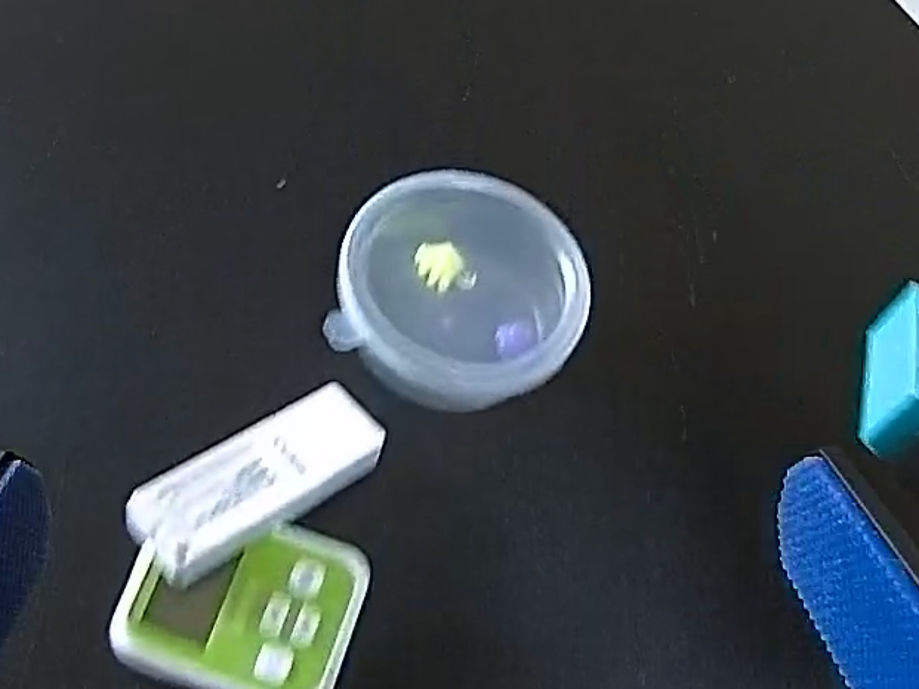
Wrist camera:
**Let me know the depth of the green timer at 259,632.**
approx. 0.169 meters

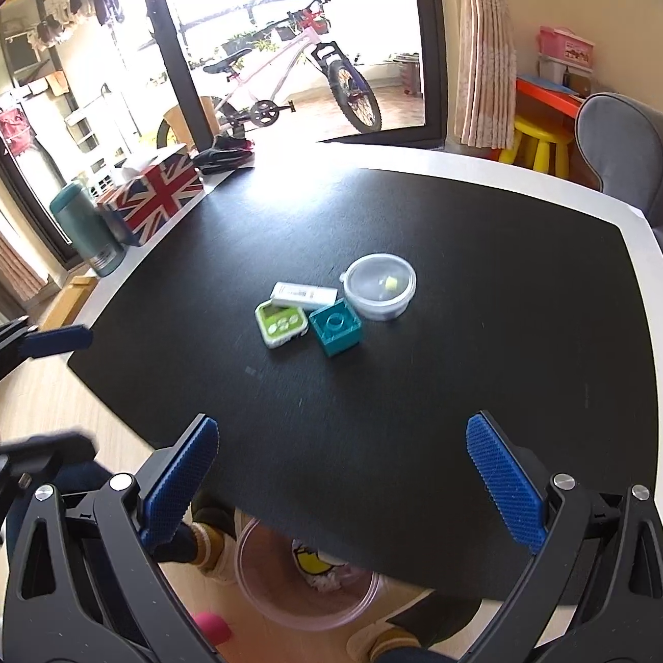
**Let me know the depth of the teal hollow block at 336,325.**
approx. 0.239 meters

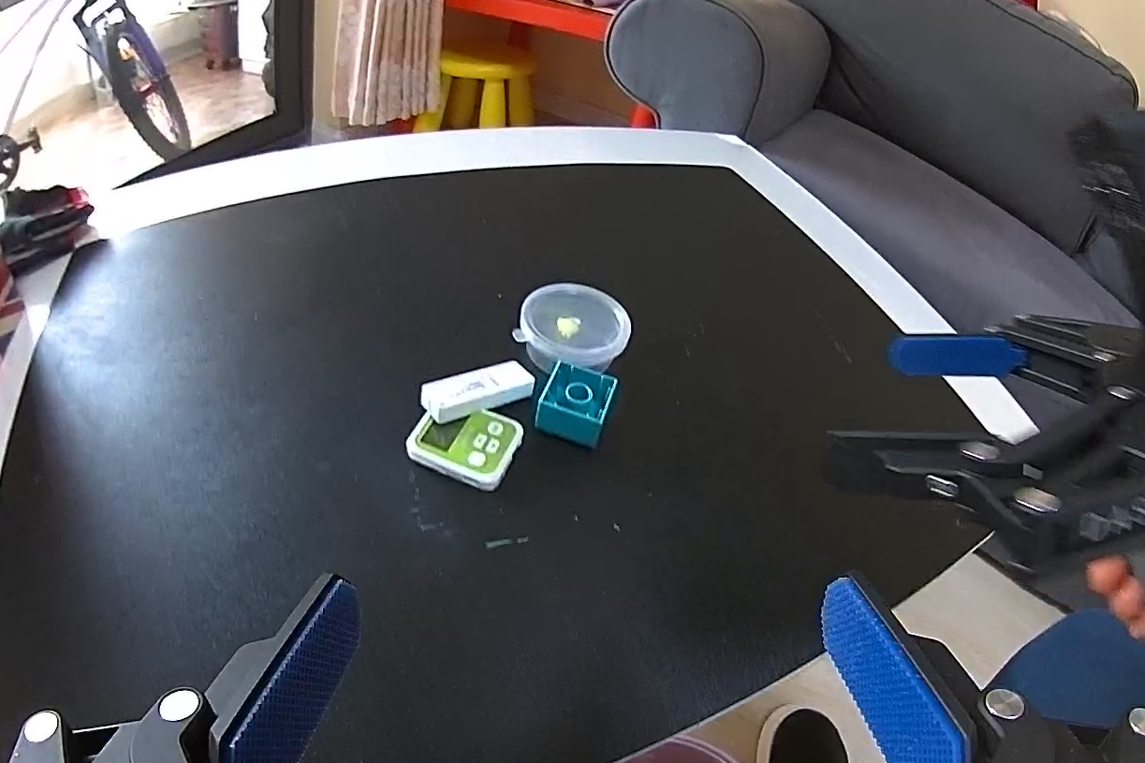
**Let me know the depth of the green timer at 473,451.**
approx. 0.259 meters

